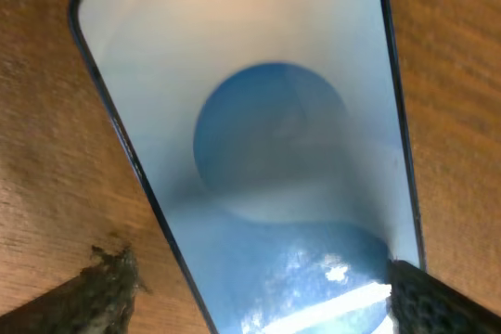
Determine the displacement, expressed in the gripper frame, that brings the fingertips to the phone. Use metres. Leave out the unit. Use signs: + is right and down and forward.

(-0.004, -0.055, 0.016)

